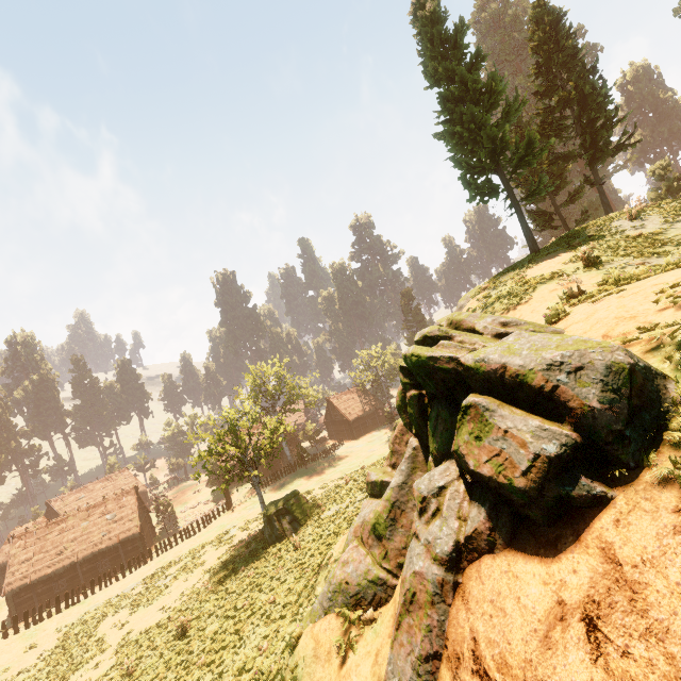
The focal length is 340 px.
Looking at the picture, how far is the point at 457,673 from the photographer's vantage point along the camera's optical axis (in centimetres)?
443

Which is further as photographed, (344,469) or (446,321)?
(344,469)

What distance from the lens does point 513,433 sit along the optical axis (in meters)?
4.50

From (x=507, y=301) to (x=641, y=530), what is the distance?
11575mm

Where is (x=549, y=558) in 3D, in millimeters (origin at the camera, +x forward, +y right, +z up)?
(4086, 2509, -2611)

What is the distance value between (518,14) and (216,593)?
8702cm

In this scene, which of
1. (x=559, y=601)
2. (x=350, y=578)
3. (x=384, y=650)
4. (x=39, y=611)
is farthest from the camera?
(x=39, y=611)

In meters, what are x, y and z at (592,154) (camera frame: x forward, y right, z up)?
(22.33, 16.50, 12.18)

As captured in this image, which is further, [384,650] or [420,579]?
[384,650]

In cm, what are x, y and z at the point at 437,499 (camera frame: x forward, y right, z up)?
(586, 168, -274)

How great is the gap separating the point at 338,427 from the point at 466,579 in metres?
57.7

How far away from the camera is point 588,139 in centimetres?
2177

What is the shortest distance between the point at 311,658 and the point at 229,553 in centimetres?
2303

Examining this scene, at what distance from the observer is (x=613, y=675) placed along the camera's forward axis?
3109 millimetres

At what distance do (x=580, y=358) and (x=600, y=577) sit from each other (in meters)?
2.42

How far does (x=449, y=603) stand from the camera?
4.97 meters

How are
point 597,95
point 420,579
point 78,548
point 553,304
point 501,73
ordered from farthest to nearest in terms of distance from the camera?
1. point 501,73
2. point 78,548
3. point 597,95
4. point 553,304
5. point 420,579

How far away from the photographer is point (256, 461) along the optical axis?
87.4ft

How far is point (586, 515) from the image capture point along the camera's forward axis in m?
4.02

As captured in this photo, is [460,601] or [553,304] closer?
[460,601]

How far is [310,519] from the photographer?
23375mm

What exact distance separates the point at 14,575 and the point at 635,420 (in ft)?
178

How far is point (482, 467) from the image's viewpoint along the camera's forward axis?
473 cm
